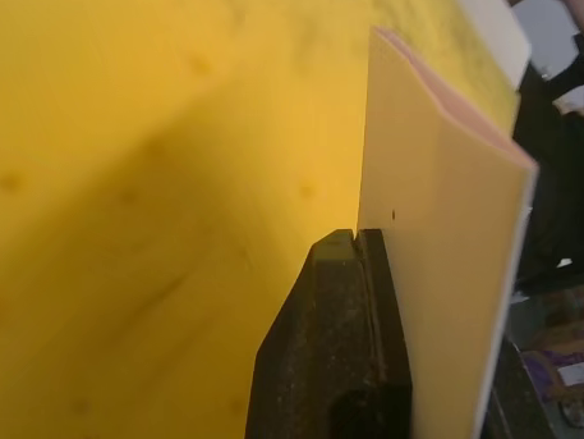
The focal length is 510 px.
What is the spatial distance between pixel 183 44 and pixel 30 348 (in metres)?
0.089

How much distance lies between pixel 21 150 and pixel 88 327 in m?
0.036

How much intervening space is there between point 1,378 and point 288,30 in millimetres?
139

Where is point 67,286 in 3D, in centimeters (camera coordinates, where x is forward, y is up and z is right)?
(9.7, -1.2, -4.2)

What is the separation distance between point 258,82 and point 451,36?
0.632ft

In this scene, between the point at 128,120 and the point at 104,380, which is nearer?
the point at 104,380

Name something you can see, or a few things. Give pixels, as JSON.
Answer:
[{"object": "matchbox", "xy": [444, 234]}]

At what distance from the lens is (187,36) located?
0.467ft

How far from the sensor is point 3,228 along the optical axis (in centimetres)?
9.3

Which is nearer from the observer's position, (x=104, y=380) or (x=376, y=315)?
(x=376, y=315)

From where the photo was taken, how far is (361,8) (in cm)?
22.6

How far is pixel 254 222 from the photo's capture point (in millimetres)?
136

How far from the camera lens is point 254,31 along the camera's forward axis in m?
0.165

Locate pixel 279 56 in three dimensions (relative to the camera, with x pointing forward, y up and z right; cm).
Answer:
(16.9, 5.5, -0.4)

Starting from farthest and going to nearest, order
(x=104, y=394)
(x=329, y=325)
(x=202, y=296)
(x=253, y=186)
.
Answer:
(x=253, y=186), (x=202, y=296), (x=104, y=394), (x=329, y=325)

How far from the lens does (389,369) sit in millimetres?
60

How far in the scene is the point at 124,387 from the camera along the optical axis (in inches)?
3.86

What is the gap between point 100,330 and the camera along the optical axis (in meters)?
0.098
